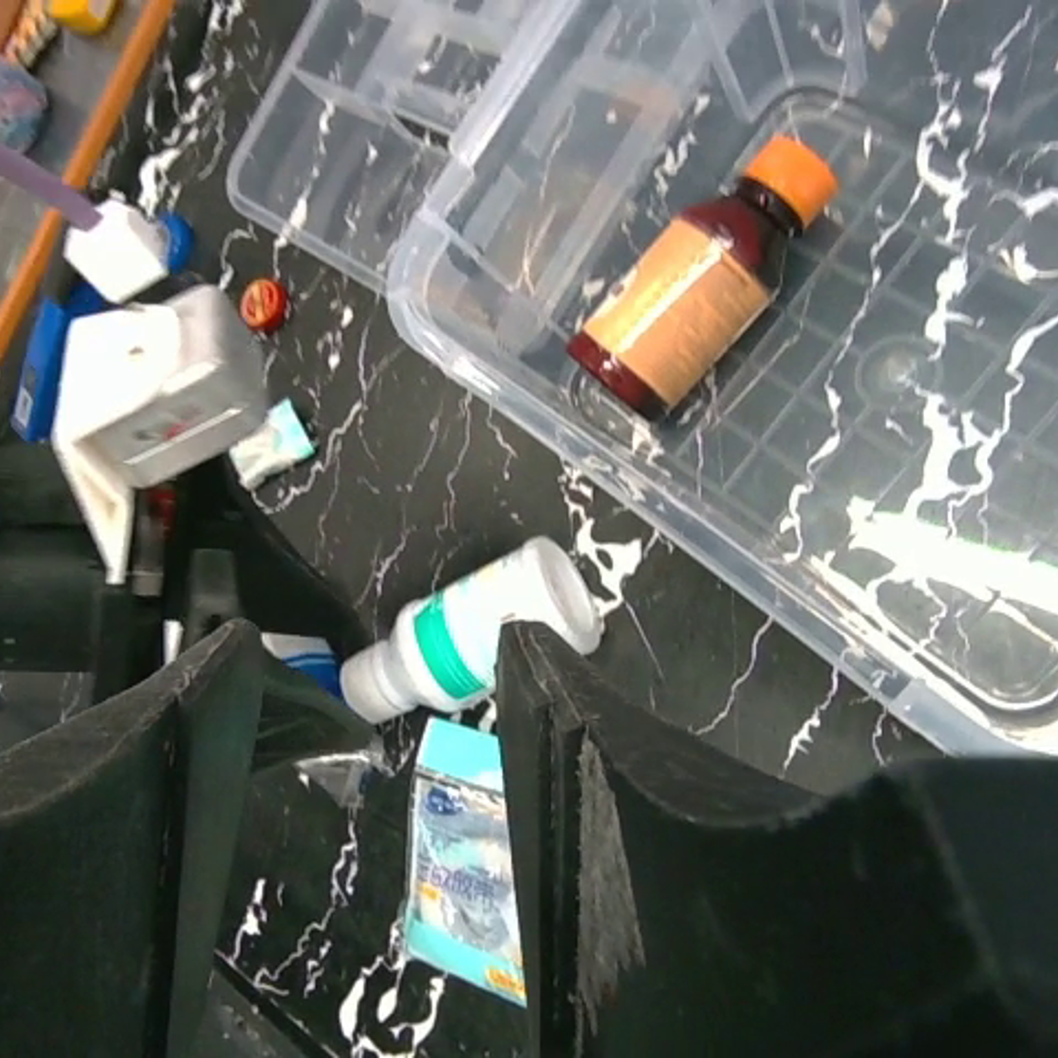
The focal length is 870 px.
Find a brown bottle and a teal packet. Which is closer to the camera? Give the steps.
Brown bottle: pixel (704, 281), depth ≈ 28.4 cm
Teal packet: pixel (459, 913), depth ≈ 32.8 cm
Depths: 28.4 < 32.8
Closer: brown bottle
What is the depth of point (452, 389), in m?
0.381
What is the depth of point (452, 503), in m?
0.373
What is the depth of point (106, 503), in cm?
21.8
